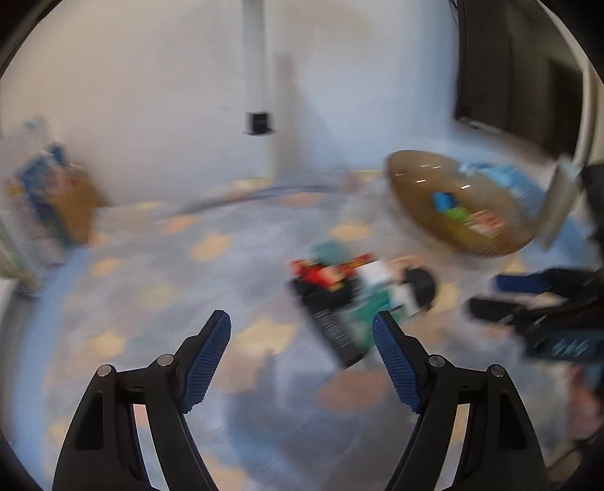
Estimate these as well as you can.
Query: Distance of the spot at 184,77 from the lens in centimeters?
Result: 26.3cm.
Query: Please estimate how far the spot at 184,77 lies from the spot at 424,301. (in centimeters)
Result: 45.8cm.
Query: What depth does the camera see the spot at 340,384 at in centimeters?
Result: 16.7cm.
